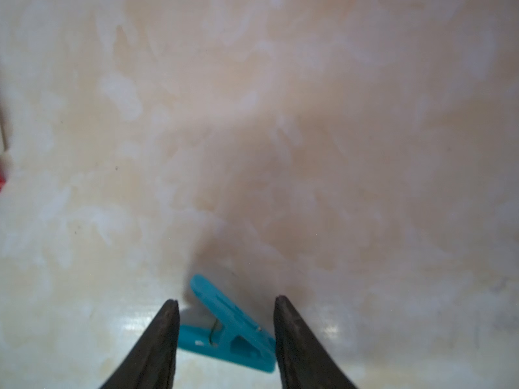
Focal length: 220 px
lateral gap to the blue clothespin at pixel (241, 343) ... 0.2 in right
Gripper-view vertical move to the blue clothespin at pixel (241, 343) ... Down
